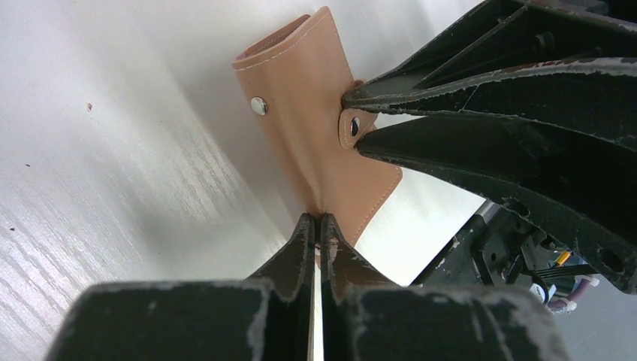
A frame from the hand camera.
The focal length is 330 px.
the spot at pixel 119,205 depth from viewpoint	0.13 m.
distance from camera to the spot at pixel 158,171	0.14 m.
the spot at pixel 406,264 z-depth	0.21 m.
